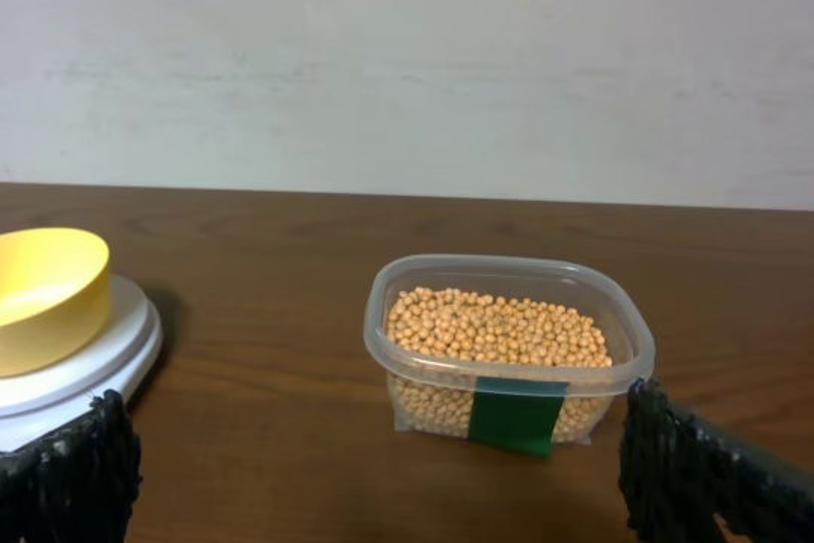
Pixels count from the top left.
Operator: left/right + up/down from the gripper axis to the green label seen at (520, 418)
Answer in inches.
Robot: 3.3 inches to the right and 4.6 inches down
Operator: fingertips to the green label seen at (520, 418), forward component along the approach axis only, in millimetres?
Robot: 140 millimetres
